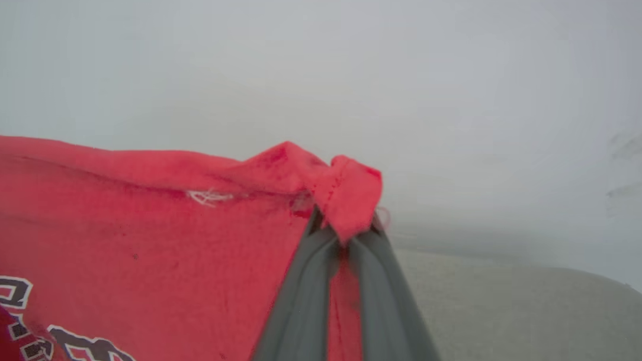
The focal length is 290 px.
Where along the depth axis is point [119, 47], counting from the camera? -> Approx. 0.457 m.
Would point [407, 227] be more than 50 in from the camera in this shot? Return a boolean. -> False
